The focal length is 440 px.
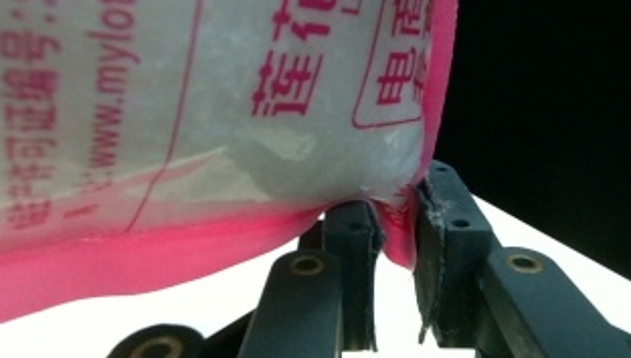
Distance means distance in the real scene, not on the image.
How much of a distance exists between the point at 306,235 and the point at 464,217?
0.030 meters

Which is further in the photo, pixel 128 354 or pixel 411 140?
pixel 411 140

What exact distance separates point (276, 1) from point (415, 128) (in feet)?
0.122

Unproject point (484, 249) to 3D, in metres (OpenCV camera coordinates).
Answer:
(0.029, 0.012, 0.073)

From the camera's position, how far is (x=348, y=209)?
0.083 metres

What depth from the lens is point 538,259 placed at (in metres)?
0.069

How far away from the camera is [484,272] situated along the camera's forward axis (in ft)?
0.234

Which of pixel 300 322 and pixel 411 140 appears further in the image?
pixel 411 140

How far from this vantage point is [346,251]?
77mm

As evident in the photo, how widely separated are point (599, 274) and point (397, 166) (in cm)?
26.6

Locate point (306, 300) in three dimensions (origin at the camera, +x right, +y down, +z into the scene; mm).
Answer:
(-1, 17, 63)

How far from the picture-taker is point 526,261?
0.227 feet

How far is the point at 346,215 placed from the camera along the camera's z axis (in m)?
0.081

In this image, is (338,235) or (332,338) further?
(338,235)

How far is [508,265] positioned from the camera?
6.7 centimetres

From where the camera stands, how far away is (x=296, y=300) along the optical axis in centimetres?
6.3
